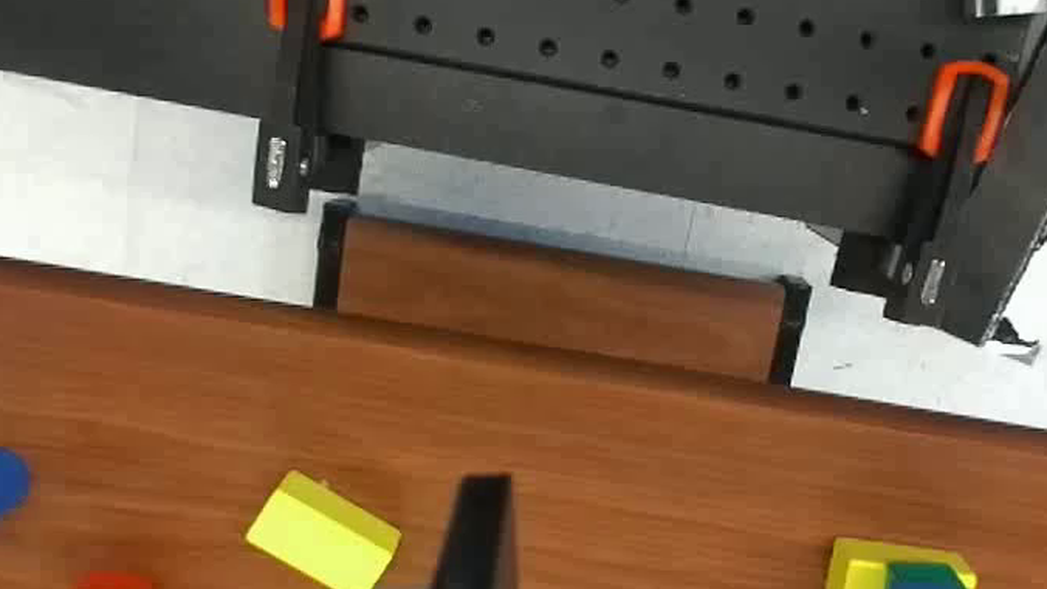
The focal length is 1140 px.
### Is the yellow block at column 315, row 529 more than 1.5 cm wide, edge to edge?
Yes.

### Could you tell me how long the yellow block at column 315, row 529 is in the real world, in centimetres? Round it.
Approx. 6 cm.

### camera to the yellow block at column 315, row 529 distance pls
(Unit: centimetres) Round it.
Approx. 49 cm.

